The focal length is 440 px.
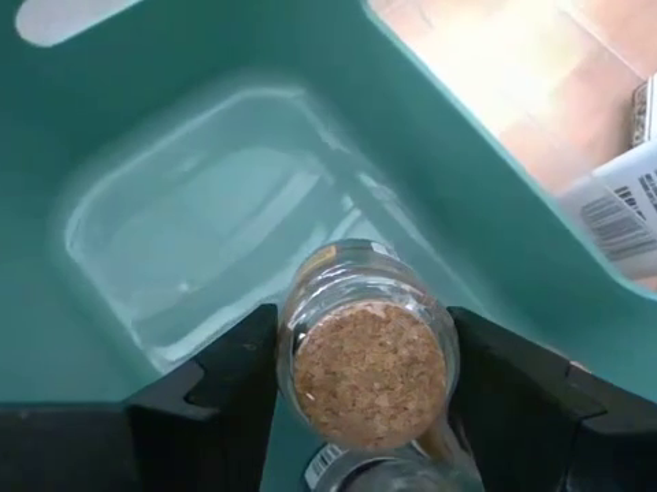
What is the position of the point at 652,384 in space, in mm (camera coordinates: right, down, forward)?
(95, 41, 132)

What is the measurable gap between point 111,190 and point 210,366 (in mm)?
120

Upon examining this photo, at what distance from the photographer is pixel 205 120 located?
0.585 ft

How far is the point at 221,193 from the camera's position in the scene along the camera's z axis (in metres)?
0.17

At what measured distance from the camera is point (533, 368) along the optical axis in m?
0.07

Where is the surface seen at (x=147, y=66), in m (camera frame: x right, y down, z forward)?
(-0.062, -0.062, 0.149)

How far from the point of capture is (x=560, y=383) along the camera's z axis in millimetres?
67

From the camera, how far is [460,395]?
9.3 cm

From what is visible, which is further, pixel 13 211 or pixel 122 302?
pixel 122 302

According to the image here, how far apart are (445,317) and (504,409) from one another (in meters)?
0.02

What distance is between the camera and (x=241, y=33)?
0.541ft

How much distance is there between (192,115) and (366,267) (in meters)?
0.11

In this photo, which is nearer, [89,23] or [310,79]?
[89,23]

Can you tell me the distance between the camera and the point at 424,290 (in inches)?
3.82

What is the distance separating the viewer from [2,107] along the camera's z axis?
0.12 m

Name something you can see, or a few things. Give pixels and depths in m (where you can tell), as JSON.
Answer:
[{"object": "small cork-topped glass jar", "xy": [368, 358]}, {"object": "teal bin", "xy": [211, 217], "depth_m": 0.170}]

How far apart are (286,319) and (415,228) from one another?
3.91 inches

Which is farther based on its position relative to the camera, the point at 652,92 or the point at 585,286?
the point at 652,92
